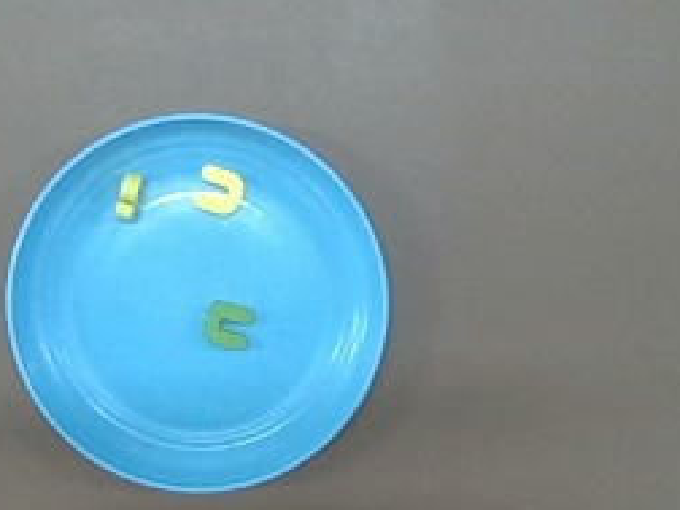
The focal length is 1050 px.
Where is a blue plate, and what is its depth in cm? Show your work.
Position in the image: (198, 322)
Edges: (63, 168), (330, 435)
Size in pixels = √((330 - 63)² + (435 - 168)²) = 378 px
Real size ≈ 19.6 cm
Depth = focal length · real size / size in pixels = 1050 · 19.6 / 378 = 54.4 cm
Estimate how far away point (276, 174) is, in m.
0.545
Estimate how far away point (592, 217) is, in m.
0.554
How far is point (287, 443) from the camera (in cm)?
55.6
